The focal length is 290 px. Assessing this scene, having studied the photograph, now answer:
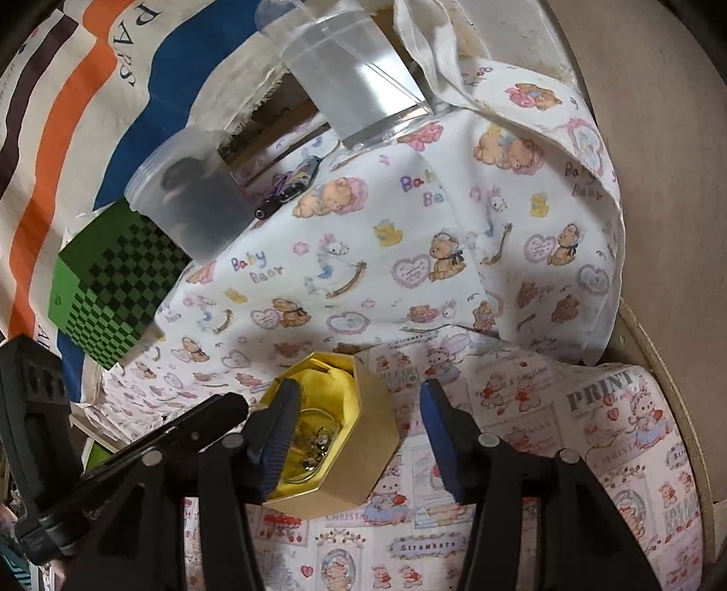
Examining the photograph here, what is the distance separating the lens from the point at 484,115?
12.8 cm

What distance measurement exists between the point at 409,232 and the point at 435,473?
0.153m

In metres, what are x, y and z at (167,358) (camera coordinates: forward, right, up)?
(0.280, -0.234, -0.072)

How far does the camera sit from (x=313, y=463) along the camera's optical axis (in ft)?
0.567

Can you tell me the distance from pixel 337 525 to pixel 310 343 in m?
0.159

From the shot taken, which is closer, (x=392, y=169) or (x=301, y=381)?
(x=392, y=169)

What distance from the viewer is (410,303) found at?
213 mm

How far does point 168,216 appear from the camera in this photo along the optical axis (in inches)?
7.59

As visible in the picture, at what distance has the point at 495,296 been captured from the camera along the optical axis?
178 mm

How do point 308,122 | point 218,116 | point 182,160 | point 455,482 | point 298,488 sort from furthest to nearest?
point 308,122 → point 218,116 → point 182,160 → point 298,488 → point 455,482

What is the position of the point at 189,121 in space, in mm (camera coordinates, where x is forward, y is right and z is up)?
(206, -170, 174)

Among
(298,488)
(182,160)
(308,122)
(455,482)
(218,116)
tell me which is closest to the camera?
(455,482)

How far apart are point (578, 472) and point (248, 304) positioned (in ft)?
0.783

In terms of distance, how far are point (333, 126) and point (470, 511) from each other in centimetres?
26.3

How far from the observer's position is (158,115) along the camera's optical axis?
199 mm

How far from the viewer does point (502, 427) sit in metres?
0.150

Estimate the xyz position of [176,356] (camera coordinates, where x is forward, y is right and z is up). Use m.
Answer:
(0.277, -0.217, -0.068)

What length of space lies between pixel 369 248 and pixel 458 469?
0.470 feet

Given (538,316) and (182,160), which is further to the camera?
(538,316)

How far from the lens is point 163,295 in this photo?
0.885 ft

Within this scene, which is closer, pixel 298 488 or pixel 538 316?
pixel 298 488

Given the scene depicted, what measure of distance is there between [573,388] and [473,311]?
0.345ft

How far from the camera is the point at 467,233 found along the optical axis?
0.519 feet
